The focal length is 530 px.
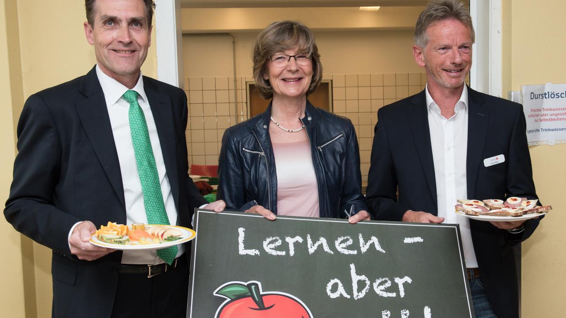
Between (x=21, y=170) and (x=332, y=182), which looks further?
(x=332, y=182)

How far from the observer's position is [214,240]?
66.6 inches

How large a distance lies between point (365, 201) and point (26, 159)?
119 centimetres

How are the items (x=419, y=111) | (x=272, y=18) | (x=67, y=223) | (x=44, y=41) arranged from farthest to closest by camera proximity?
(x=272, y=18) → (x=44, y=41) → (x=419, y=111) → (x=67, y=223)

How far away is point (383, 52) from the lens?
7132mm

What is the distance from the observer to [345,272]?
65.9 inches

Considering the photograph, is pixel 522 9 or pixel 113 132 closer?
pixel 113 132

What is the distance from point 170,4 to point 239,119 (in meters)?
4.53

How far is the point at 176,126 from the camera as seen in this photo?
6.39ft

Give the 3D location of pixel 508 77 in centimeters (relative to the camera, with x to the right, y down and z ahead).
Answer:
(104, -38, 243)

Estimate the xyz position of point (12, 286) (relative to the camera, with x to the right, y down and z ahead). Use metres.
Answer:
(-1.15, 0.55, 2.30)

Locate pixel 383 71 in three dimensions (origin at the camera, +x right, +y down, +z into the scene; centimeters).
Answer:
(135, -117, 710)

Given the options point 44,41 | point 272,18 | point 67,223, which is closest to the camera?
point 67,223

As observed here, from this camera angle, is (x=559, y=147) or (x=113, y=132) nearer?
(x=113, y=132)

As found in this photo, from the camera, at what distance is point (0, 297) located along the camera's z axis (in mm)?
2291

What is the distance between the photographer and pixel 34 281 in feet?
7.89

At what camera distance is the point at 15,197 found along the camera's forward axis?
5.33ft

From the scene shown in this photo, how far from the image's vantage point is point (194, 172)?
5.32m

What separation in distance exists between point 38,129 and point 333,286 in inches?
39.8

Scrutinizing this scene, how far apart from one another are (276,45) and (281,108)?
0.25m

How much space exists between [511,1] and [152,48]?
1647 millimetres

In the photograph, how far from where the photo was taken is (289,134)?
6.90 feet

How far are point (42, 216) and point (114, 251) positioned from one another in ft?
0.78
